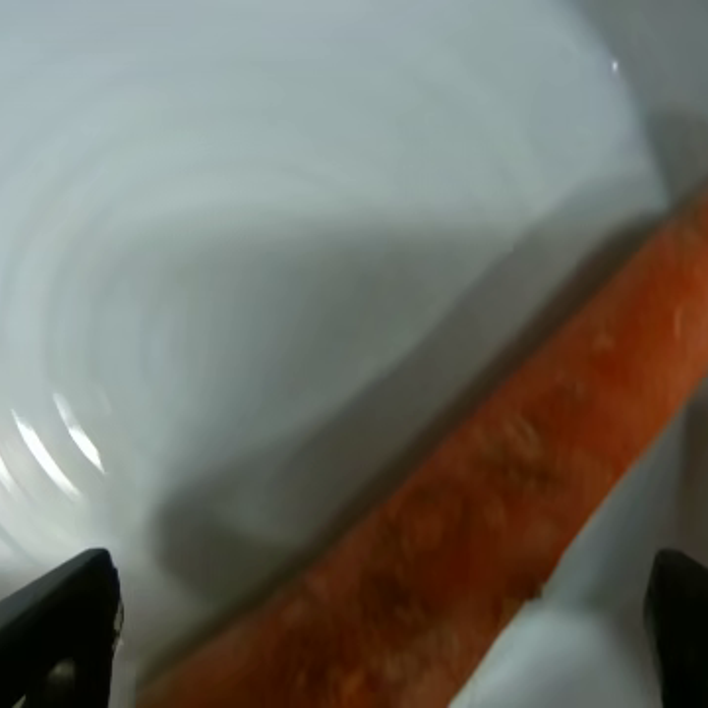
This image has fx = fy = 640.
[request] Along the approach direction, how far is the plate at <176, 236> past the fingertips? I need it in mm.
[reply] 26 mm
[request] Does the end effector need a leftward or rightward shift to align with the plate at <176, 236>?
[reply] Left
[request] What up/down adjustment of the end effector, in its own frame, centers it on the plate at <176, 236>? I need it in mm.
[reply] 45 mm up
